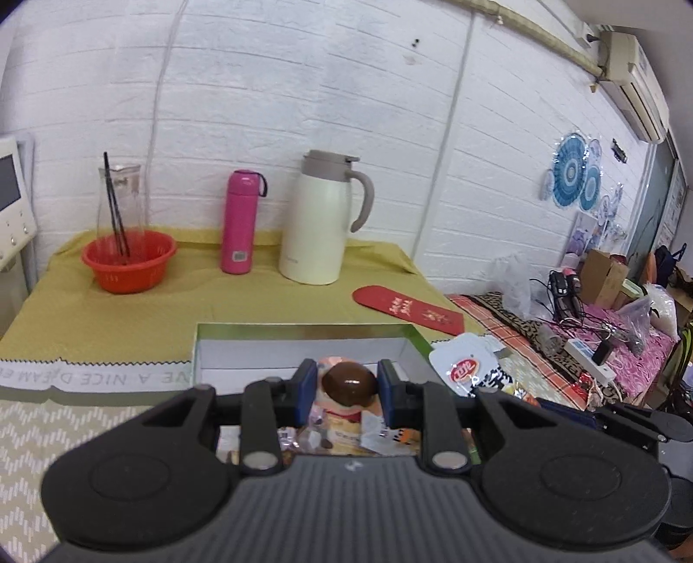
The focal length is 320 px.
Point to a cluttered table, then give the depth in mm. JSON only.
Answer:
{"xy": [584, 329], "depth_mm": 950}

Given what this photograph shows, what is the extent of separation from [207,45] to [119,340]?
21.36 inches

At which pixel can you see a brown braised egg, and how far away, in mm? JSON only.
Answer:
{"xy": [348, 383], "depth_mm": 139}

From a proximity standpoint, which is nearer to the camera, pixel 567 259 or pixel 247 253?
pixel 247 253

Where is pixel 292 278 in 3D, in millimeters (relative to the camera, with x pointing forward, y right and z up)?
(643, -131, 19)

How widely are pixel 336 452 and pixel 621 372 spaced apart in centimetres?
98.7

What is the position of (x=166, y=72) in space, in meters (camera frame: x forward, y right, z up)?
(0.428, -0.361, 0.407)

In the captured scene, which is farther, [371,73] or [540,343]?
[540,343]

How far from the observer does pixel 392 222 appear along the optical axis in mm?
808

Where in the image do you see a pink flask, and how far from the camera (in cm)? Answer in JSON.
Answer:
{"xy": [238, 221], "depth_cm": 57.0}

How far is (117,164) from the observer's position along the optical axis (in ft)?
1.536

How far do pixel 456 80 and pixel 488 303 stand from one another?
0.669 metres

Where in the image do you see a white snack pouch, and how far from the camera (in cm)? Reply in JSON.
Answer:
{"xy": [469, 367], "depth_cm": 22.0}

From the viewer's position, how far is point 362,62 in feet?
1.891

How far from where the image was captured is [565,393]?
59.7 centimetres

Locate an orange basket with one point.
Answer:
(128, 260)

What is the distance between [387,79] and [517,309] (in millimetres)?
746

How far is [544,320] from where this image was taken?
0.928 m

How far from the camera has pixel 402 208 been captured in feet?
2.626

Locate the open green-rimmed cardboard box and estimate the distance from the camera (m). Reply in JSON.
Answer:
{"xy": [302, 331], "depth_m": 0.378}

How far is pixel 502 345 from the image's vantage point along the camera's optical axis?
0.570 m

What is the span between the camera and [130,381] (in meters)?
0.297

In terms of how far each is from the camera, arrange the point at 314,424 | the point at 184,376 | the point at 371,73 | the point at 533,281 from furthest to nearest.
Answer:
the point at 533,281 → the point at 371,73 → the point at 184,376 → the point at 314,424
